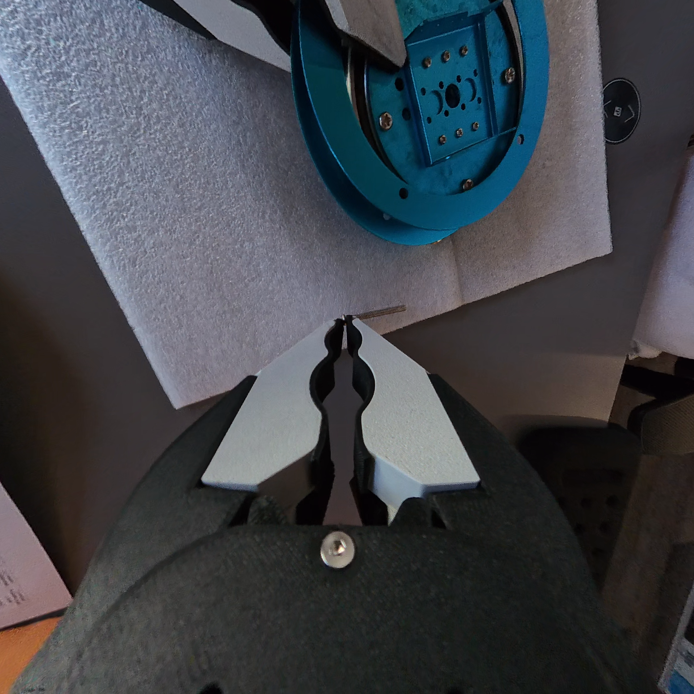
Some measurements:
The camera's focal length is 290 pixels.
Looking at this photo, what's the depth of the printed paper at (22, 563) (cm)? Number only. 14.9
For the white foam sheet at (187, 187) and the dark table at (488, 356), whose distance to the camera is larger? dark table
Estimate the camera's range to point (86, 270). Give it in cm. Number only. 13.3
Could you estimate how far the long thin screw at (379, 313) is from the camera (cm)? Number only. 16.8
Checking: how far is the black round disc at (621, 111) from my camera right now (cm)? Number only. 17.8
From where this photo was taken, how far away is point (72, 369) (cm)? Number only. 14.0
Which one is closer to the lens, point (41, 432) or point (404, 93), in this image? point (404, 93)
